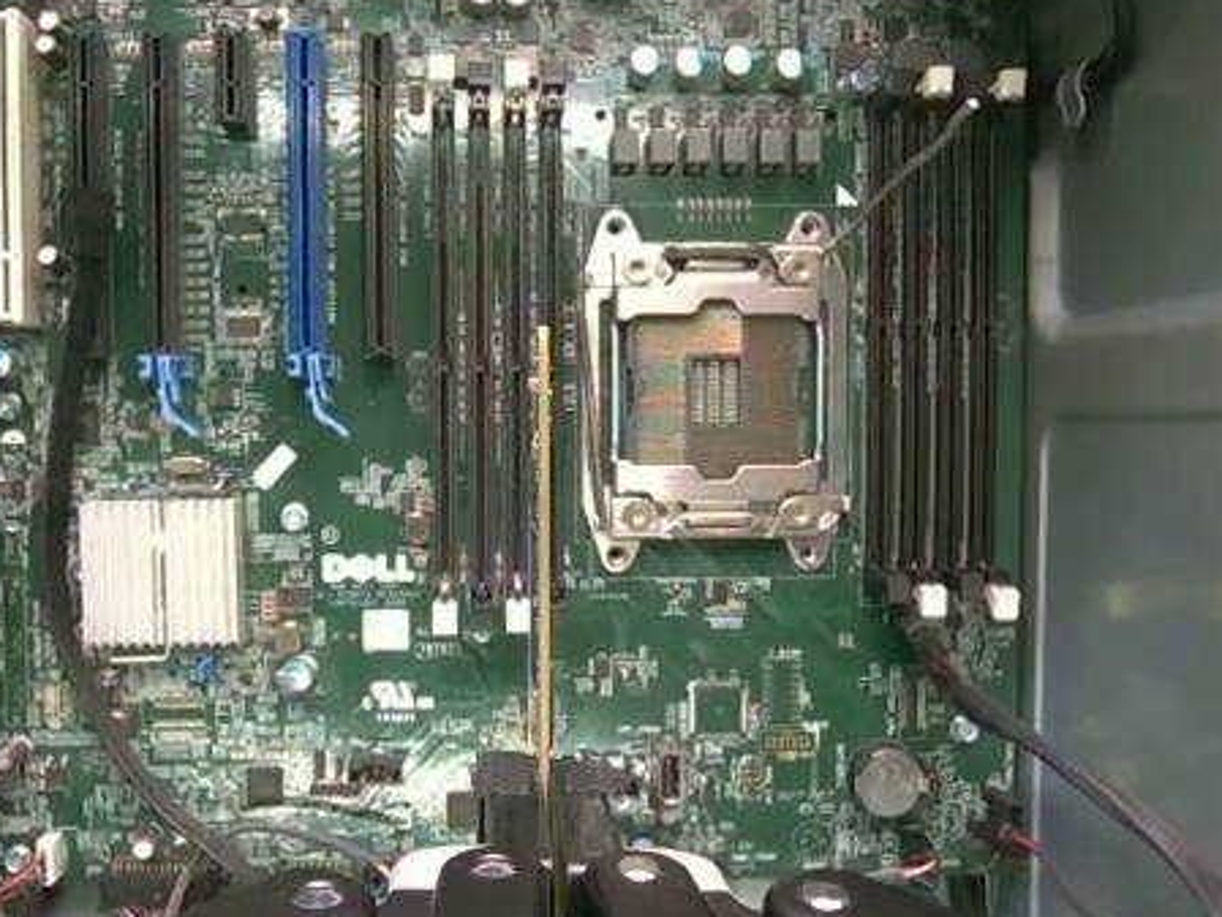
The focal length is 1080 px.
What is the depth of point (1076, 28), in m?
0.29
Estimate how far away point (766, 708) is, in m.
0.32
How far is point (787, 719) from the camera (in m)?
0.32
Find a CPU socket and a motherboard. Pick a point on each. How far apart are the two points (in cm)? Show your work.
CPU socket: at (711, 341), depth: about 30.8 cm
Motherboard: at (613, 224), depth: about 30.8 cm
Gap across the image: about 4.4 cm
Depth gap = 30.8 - 30.8 = 0.0 cm
Straight-line distance = sqrt(gap across the image^2 + depth gap^2) = sqrt(4.4^2 + 0.0^2) = 4.4 cm
